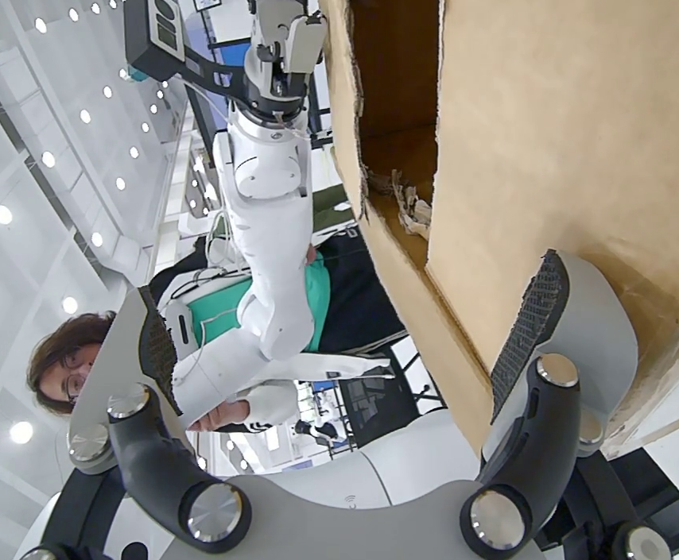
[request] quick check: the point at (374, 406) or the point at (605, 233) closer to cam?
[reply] It's the point at (605, 233).
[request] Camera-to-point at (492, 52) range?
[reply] Roughly 11 centimetres from the viewpoint.
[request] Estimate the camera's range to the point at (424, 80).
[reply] Approximately 32 centimetres.
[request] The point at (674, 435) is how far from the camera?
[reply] Roughly 25 centimetres.
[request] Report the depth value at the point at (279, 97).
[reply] Roughly 32 centimetres.
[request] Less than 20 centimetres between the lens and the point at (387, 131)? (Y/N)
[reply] N
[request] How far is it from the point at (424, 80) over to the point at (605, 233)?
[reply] Around 28 centimetres.
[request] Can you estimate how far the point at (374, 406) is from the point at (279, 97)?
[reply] My estimate is 206 centimetres.
